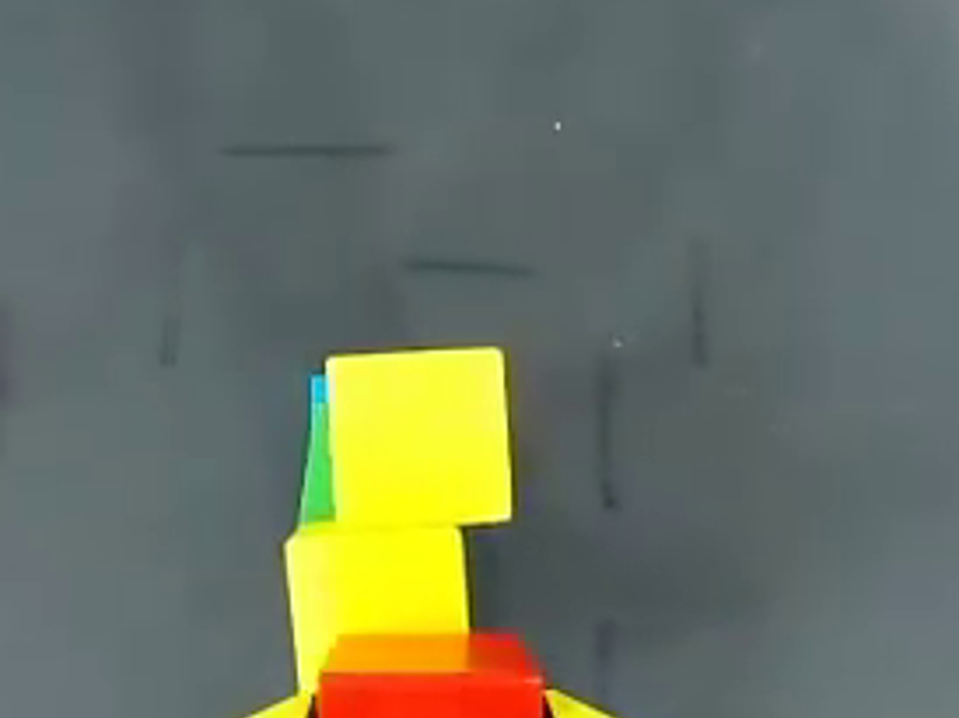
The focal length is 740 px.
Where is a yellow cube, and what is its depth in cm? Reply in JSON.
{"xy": [421, 425], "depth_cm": 12.4}
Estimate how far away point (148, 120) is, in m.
0.204
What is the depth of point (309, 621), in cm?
12.1
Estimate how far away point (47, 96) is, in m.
0.200
